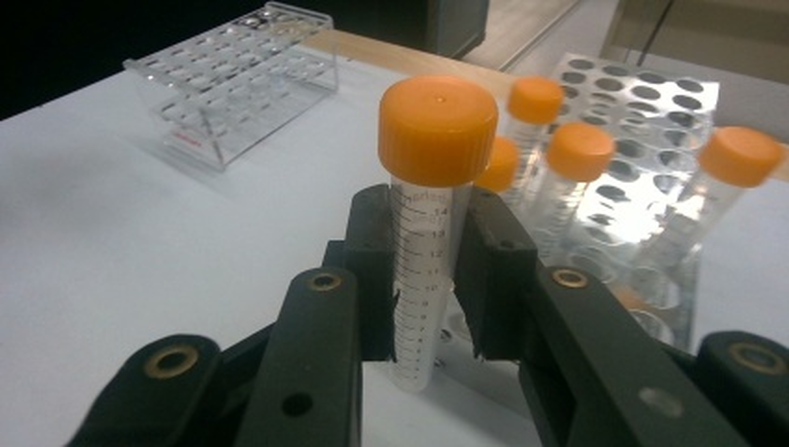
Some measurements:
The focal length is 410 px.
Tell me how wide the matt orange cap at (579, 153) is. Use mm. Answer: From the image, the width of the matt orange cap at (579, 153) is estimated at 19 mm.
